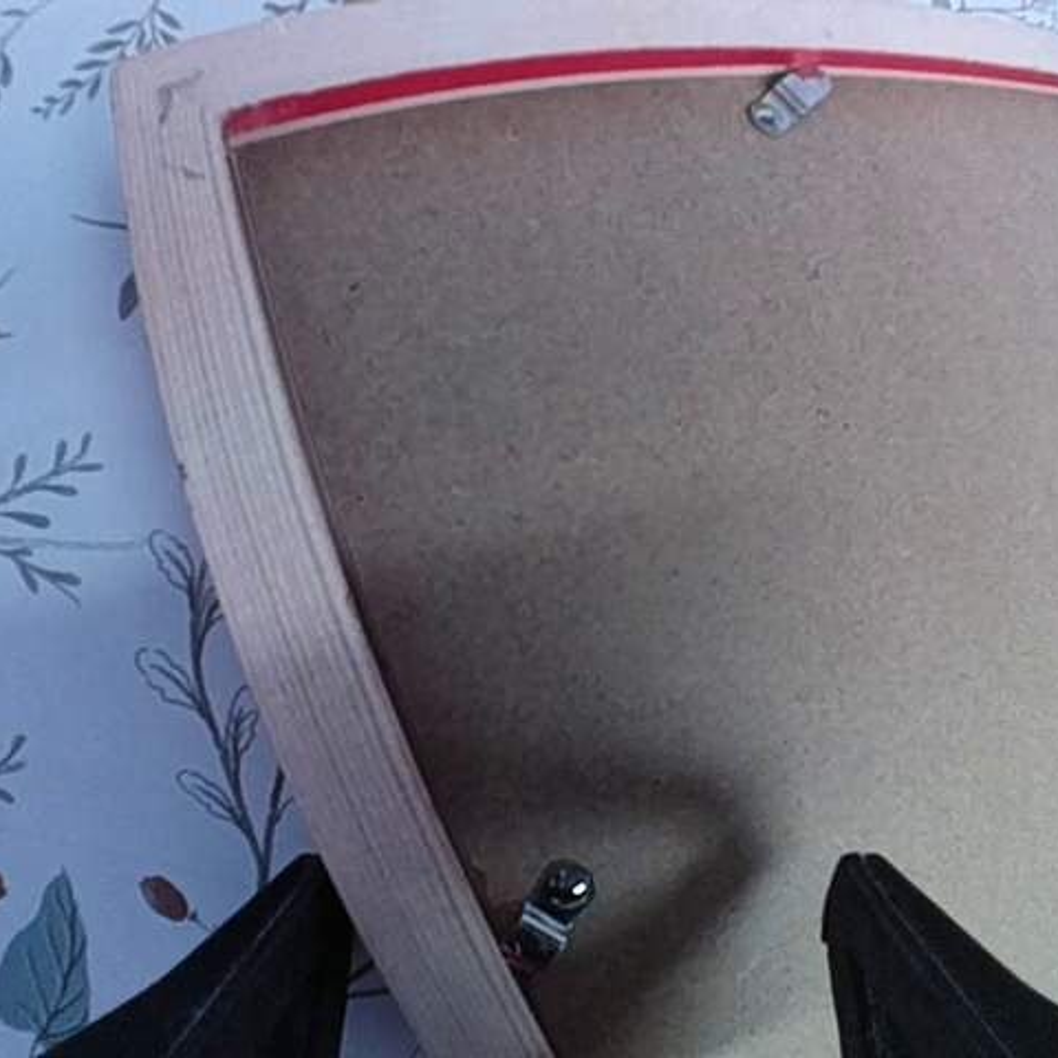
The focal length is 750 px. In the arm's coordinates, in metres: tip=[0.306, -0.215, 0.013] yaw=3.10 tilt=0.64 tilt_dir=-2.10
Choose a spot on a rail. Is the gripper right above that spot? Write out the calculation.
Rail: pixel (263, 508)
Going straight down, the gripper lands at: (573, 882)
Error right in the picture ≈ -0.041 m
Error up in the picture ≈ 0.052 m
Picture right, in the arm's axes = (cos(yaw), sin(yaw)) = (cos(3.10), sin(3.10)) = (-0.999, 0.042)
Picture up, in the arm's axes = (-sin(yaw), cos(yaw)) = (-0.042, -0.999)
Move = error right × picture right + error up × picture up = -0.041 × (-0.999, 0.042) + 0.052 × (-0.042, -0.999) = (0.039, -0.054) m
Goal = tip + move = (0.306, -0.215) + (0.039, -0.054) = (0.345, -0.269) m
Length of the move = √(0.039² + (-0.054)²) = 0.067 m
Lined up (within 0.02 m)? 0.067 ≥ 0.02, so no
